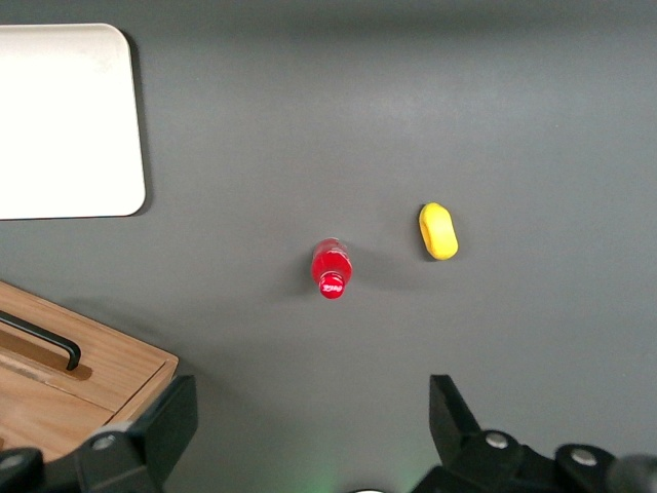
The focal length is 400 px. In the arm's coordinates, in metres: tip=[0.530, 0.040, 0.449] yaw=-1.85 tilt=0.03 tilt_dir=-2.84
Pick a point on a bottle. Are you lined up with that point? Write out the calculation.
Bottle: at (332, 266)
Spot straight below the gripper: (322, 234)
Gap right in the picture ~ 0.013 m
Gap up in the picture ~ -0.024 m
Picture right, in the arm's axes = (cos(yaw), sin(yaw)) = (cos(-1.85), sin(-1.85)) = (-0.276, -0.961)
Picture up, in the arm's axes = (-sin(yaw), cos(yaw)) = (0.961, -0.276)
Move = gap right * picture right + gap up * picture up = 0.013 * (-0.276, -0.961) + (-0.024) * (0.961, -0.276) = (-0.027, -0.006) m
Goal = tip + move = (0.530, 0.040) + (-0.027, -0.006) = (0.503, 0.034) m
Length of the move = sqrt((-0.027)**2 + (-0.006)**2) = 0.028 m
Lined up (within 0.02 m)? 0.028 >= 0.02, so no
